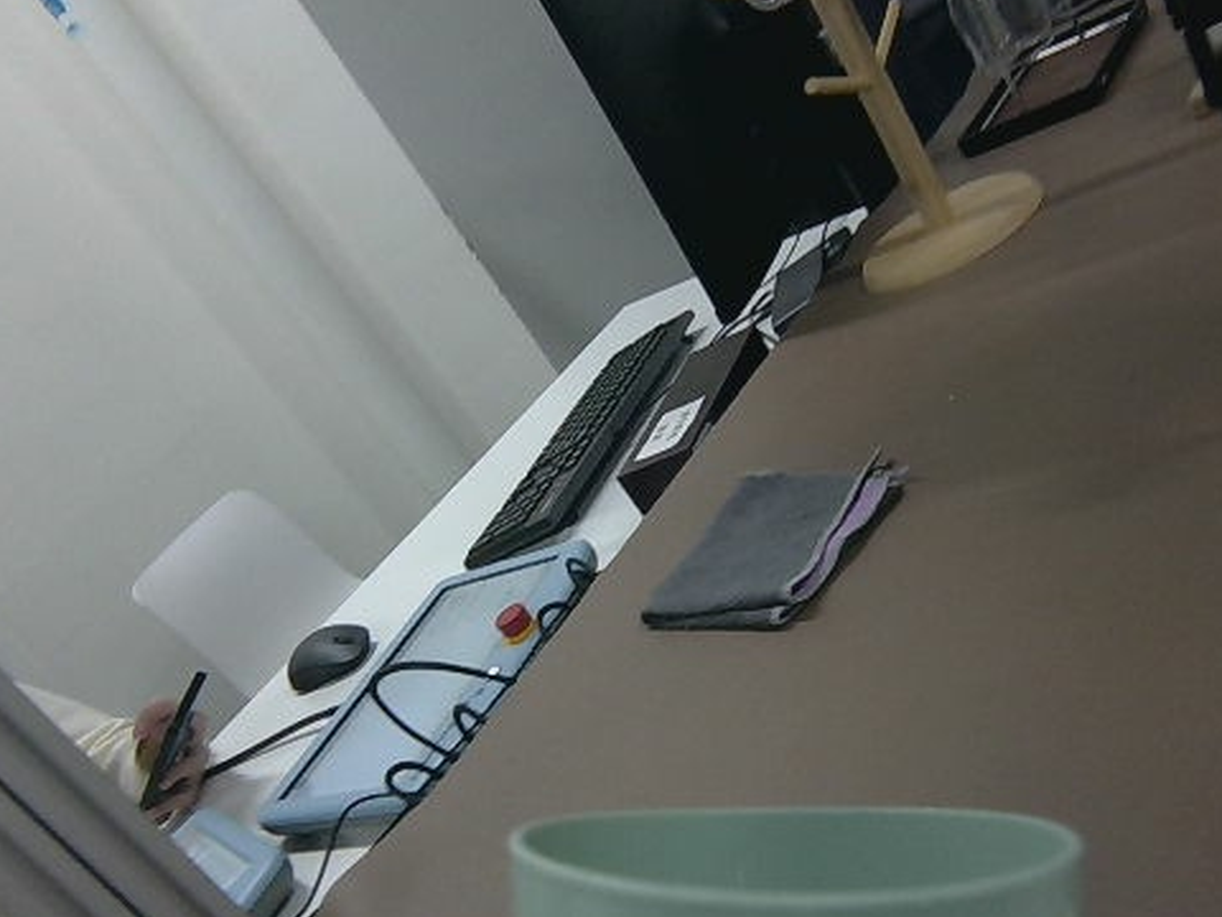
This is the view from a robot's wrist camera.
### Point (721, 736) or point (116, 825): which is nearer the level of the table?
Point (721, 736).

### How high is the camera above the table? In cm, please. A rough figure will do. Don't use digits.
Twenty-seven centimetres.

